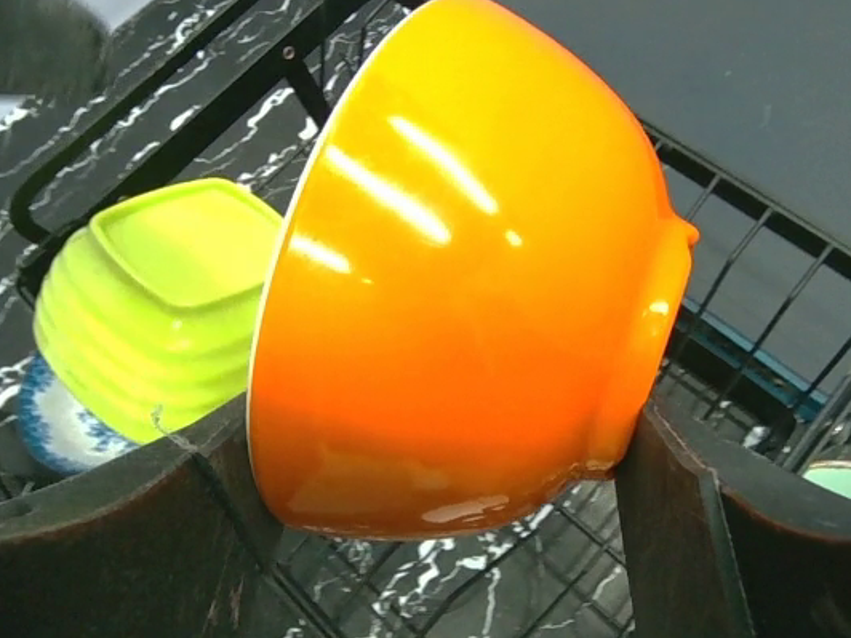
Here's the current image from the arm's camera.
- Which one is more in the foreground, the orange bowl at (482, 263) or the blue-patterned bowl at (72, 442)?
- The orange bowl.
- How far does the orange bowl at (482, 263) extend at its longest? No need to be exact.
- 9 cm.
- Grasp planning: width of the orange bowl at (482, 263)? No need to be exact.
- 6 cm.
